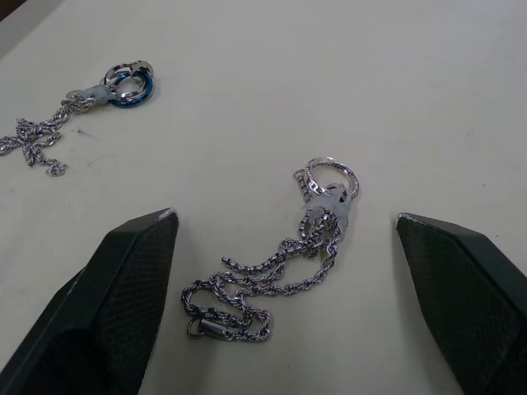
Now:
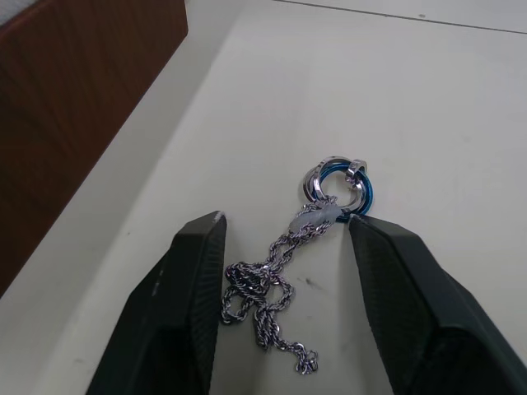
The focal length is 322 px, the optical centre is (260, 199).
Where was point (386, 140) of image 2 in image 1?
[178, 42]
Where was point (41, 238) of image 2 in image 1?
out of view
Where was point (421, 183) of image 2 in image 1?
[192, 66]
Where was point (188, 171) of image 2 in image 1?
[11, 73]
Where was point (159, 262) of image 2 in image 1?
on the gripper
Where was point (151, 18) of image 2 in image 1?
out of view
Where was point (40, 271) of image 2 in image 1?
out of view
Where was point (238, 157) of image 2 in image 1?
[54, 62]
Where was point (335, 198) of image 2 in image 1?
moved
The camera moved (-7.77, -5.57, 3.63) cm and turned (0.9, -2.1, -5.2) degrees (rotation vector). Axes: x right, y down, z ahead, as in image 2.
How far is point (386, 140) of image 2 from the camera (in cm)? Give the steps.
Same point in image 1: (178, 42)
Lens distortion: small
With the camera's turn undone = (178, 42) rotated by (-0.9, 2.1, 5.2) degrees = (205, 43)
Disparity in x = 205 - 386 = -181 px
Pixels from centre = 205 - 260 = -55 px
Depth = (focal length · move right - pixels from centre · move ahead) / disparity = (322 · (-7.77) - (-55) · 3.63) / (-181) = (-2501.94 - (-199.65)) / (-181) = -2302.29 / (-181) = 12.7 cm
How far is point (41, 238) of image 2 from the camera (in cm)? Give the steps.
Same point in image 1: out of view, so can't triangulate
Depth ≈ 9.7 cm
